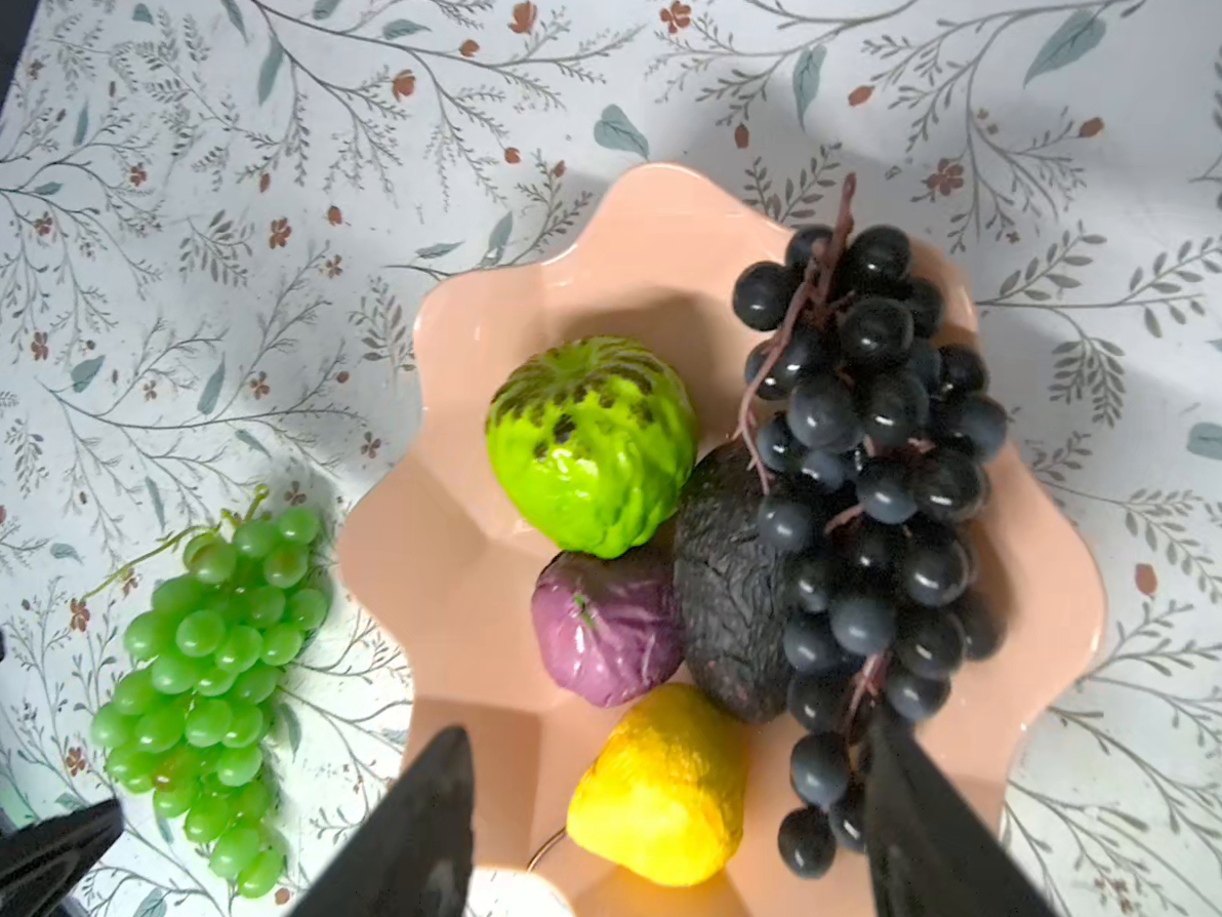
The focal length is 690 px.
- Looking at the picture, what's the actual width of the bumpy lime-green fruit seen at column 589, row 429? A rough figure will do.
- 0.07 m.
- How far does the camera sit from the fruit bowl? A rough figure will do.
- 0.27 m.
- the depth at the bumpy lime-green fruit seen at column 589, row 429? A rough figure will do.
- 0.22 m.
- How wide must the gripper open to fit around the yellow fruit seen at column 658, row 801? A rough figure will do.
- 0.05 m.
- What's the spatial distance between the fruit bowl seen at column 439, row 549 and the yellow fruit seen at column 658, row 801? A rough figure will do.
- 0.12 m.
